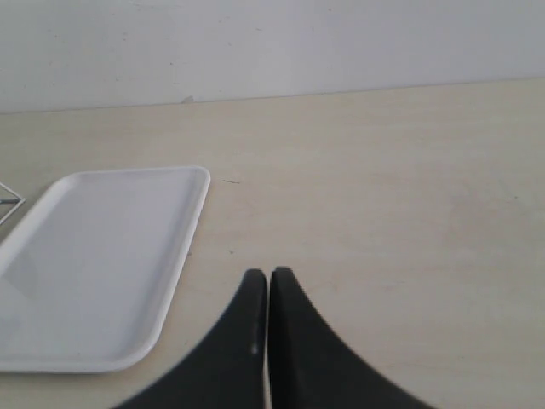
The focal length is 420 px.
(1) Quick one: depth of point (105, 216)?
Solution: Point (105, 216) appears at a camera distance of 46 centimeters.
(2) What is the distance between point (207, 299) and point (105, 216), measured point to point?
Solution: Measured point to point, point (207, 299) and point (105, 216) are 18 centimeters apart.
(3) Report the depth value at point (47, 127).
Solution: In this image, the depth of point (47, 127) is roughly 68 centimeters.
